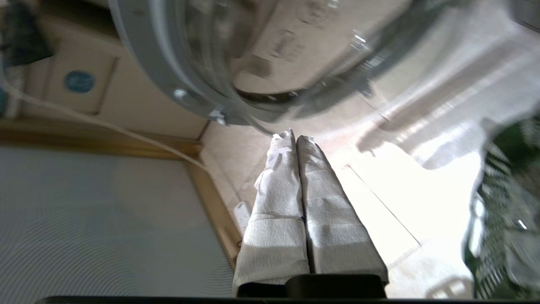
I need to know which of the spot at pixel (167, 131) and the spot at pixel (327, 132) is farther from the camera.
That would be the spot at pixel (167, 131).

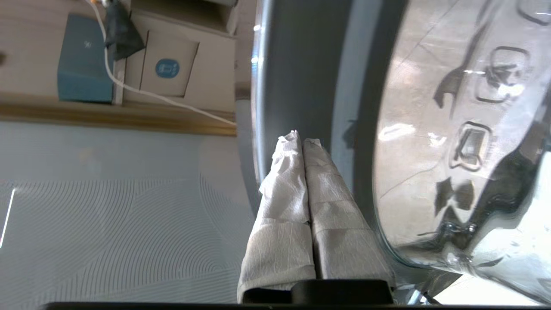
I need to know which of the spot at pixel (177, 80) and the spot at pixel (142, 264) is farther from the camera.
That would be the spot at pixel (177, 80).

